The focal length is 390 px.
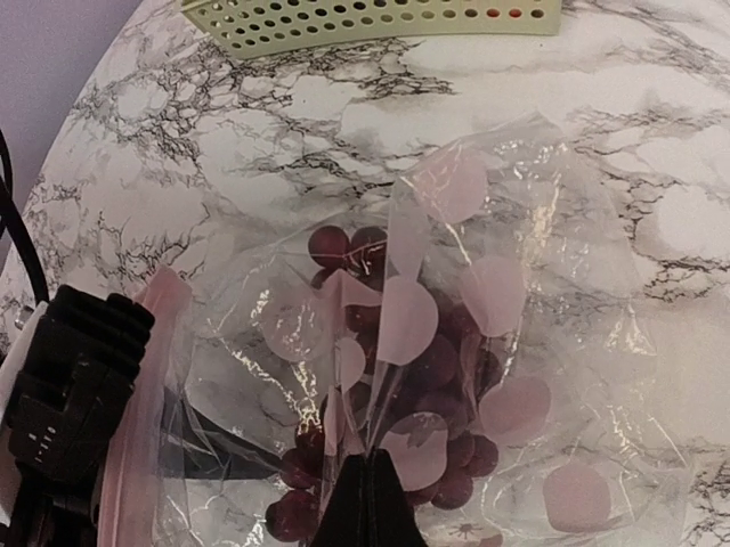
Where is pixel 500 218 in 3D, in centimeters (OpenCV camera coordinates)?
(7.6, -2.8, 19.7)

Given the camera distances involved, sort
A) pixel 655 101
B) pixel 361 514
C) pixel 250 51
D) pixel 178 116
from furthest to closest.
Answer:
pixel 178 116 > pixel 250 51 > pixel 655 101 > pixel 361 514

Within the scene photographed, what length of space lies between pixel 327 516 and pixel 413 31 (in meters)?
0.289

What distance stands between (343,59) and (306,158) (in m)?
0.090

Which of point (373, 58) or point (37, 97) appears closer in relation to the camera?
point (373, 58)

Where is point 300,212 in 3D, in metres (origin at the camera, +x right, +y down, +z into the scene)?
(-0.035, -0.037, 0.247)

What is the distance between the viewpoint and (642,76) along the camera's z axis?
189 mm

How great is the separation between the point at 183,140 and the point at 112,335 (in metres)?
0.292

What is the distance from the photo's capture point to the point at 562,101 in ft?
0.672

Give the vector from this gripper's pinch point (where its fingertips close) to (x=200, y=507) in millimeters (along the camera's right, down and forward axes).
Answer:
(-100, 96, 107)

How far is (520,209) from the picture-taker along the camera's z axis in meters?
0.195

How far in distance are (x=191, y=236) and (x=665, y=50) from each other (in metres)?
0.375

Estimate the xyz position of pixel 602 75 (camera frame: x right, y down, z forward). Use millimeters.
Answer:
(160, -126, 199)

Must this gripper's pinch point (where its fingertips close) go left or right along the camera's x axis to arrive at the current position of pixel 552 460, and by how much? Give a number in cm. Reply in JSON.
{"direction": "right", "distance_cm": 9.2}

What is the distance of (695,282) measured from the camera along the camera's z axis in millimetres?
156

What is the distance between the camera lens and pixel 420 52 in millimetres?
249

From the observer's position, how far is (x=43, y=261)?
0.362 meters

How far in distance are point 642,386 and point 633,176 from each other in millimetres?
116

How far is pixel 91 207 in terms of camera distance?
13.52 inches

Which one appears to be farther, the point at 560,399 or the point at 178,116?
the point at 178,116

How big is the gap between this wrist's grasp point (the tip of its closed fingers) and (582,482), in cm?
12.9

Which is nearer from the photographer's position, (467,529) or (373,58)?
(467,529)

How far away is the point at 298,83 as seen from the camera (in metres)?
0.279

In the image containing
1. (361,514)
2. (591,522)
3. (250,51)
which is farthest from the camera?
(250,51)

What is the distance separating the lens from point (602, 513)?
0.456 ft

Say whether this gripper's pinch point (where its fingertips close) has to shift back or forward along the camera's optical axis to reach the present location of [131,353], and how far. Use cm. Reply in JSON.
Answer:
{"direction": "back", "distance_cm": 2.2}

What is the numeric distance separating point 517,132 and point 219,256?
21.0 cm
